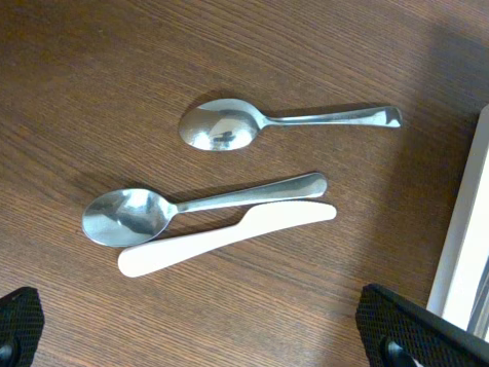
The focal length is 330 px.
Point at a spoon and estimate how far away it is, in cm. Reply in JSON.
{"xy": [220, 126], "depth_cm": 26.5}
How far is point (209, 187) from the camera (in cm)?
26.3
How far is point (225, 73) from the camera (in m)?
0.28
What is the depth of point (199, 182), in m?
0.26
